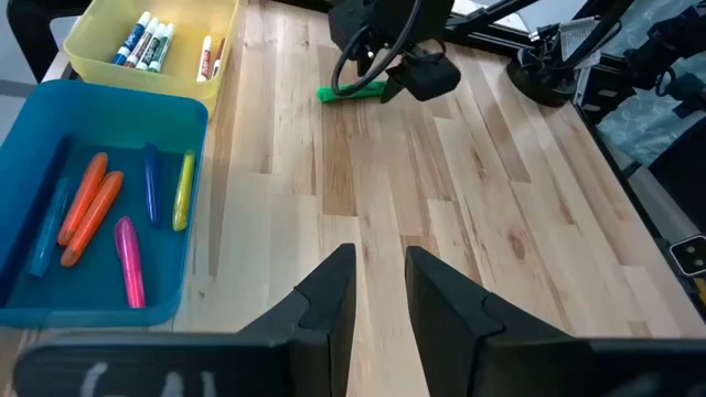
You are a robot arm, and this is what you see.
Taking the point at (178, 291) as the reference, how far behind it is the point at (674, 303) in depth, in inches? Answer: 7.7 inches
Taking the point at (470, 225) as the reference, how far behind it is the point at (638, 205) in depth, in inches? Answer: 4.9 inches
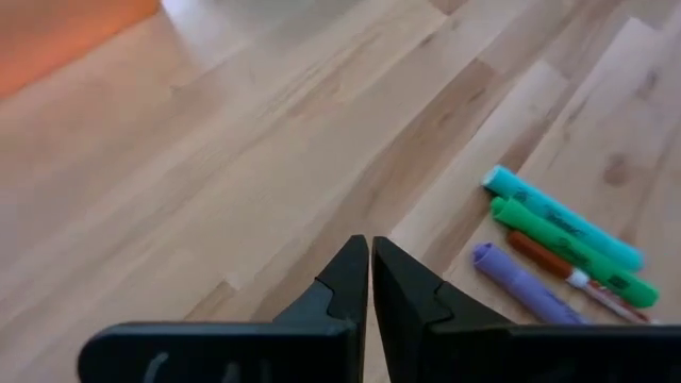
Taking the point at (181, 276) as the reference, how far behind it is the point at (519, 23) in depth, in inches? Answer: 5.2 inches
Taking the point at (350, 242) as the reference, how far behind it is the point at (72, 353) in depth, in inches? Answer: 3.2 inches
